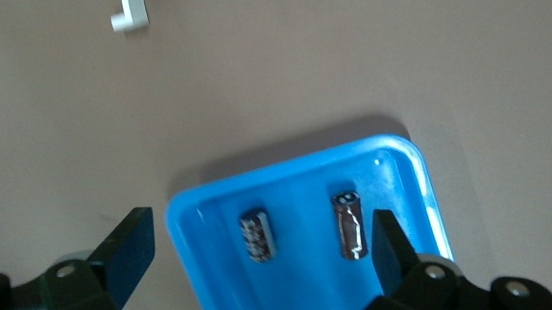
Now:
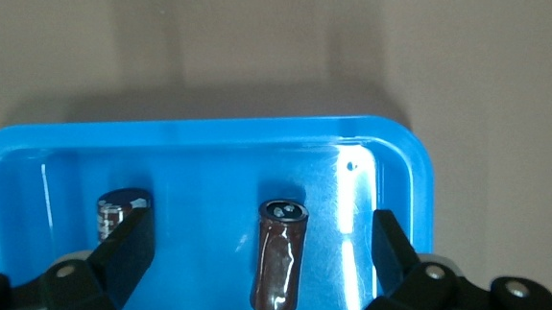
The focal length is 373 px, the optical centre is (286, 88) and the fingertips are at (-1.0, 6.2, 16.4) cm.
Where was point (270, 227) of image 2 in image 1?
[340, 210]
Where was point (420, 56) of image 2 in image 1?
[400, 88]
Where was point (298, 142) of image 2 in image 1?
[343, 159]
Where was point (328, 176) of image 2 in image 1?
[366, 171]
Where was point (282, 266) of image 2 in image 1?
[353, 229]
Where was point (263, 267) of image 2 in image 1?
[343, 233]
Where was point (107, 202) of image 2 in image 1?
[243, 219]
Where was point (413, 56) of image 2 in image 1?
[396, 89]
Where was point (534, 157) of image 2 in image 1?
[488, 130]
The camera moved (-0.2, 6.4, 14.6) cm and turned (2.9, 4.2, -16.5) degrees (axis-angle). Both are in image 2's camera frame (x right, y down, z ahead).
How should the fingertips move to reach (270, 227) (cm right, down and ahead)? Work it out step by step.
Match in image 1: (340, 210)
Lens distortion: small
Without the rotation = (340, 210) rotated by (-2.9, -4.2, 16.5) degrees = (273, 237)
Parallax in y = 237 − 227 = 10 px
Pixels from centre = 237 − 88 = 149 px
Depth = (focal length × move down − pixels from centre × move ahead) ÷ parallax = (373 × 6.4 − 149 × 14.6) ÷ 10 = (2387.2 − 2175.4) ÷ 10 = 211.8 ÷ 10 = 21.2 cm
Right of the camera = (x − centre x) × depth ÷ focal length = (270 − 286) × 21.2 ÷ 373 = -0.9 cm
Down from the camera = (y − centre y) × depth ÷ focal length = (227 − 88) × 21.2 ÷ 373 = 7.9 cm
Offset = (right, down, depth) − fingertips = (-0.9, 7.9, 21.2) − (-1.0, 6.2, 16.4) = (0.1, 1.7, 4.8) cm
Between the fingers? no
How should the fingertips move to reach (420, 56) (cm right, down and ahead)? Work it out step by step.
Match in image 1: (400, 88)
Lens distortion: small
Without the rotation = (400, 88) rotated by (-2.9, -4.2, 16.5) degrees = (364, 134)
Parallax in y = 134 − 56 = 78 px
Pixels from centre = 134 − 88 = 46 px
Depth = (focal length × move down − pixels from centre × move ahead) ÷ parallax = (373 × 6.4 − 46 × 14.6) ÷ 78 = (2387.2 − 671.6) ÷ 78 = 1715.6 ÷ 78 = 22.0 cm
Right of the camera = (x − centre x) × depth ÷ focal length = (420 − 286) × 22.0 ÷ 373 = 7.9 cm
Down from the camera = (y − centre y) × depth ÷ focal length = (56 − 88) × 22.0 ÷ 373 = -1.9 cm
Offset = (right, down, depth) − fingertips = (7.9, -1.9, 22.0) − (-1.0, 6.2, 16.4) = (8.9, -8.1, 5.6) cm
Between the fingers? no
